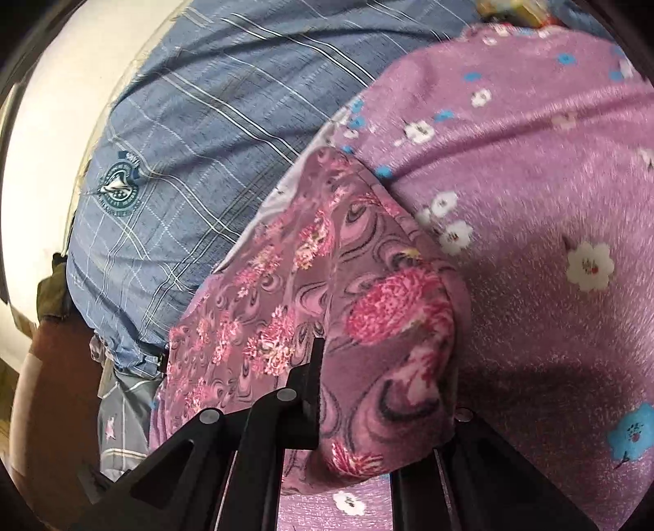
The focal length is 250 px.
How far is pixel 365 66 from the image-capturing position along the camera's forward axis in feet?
0.765

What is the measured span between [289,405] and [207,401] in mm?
180

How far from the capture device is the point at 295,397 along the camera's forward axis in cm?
8.4

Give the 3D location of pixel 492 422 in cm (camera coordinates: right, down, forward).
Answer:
(6.2, 5.4, 7.0)

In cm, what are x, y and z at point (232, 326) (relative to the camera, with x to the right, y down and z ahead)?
(-9.2, 4.3, 21.9)

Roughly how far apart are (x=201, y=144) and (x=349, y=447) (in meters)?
0.377

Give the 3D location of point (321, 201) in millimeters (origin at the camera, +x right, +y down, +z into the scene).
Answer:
(-8, -64, 199)

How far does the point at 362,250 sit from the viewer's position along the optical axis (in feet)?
0.398

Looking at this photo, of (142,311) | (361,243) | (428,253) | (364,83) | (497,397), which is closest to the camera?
(497,397)

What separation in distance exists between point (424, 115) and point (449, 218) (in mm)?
140

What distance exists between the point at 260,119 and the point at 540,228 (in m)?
0.326

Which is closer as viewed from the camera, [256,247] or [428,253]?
[428,253]

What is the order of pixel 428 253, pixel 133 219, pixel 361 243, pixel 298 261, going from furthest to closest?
pixel 133 219
pixel 298 261
pixel 361 243
pixel 428 253

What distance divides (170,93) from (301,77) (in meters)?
0.211

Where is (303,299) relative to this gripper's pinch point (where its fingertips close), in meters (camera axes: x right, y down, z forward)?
(-0.019, -0.024, 0.025)

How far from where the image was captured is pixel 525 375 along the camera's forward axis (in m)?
0.069

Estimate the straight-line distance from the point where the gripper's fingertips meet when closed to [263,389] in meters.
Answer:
0.065

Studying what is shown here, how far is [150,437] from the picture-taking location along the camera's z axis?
13.25 inches

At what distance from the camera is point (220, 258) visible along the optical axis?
0.377 metres

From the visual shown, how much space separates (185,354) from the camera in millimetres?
334

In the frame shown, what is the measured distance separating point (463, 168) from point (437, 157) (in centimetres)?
2.9

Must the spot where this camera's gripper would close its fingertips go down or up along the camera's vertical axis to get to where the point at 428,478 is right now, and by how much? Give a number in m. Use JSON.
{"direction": "down", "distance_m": 0.018}

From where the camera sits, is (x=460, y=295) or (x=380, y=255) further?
(x=380, y=255)

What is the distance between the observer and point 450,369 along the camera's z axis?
70 mm

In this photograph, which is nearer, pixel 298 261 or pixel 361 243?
pixel 361 243

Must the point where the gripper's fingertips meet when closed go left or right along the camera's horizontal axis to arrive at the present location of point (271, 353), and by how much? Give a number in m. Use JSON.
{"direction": "left", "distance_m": 0.042}

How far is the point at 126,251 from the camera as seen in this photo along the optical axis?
370 millimetres
